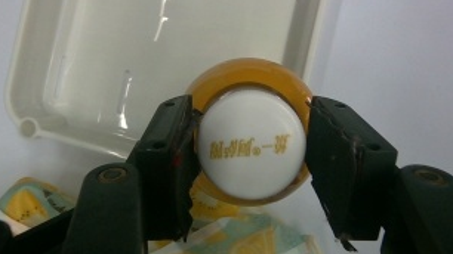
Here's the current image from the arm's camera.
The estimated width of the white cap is 32 mm.
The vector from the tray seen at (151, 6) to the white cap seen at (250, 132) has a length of 193 mm.
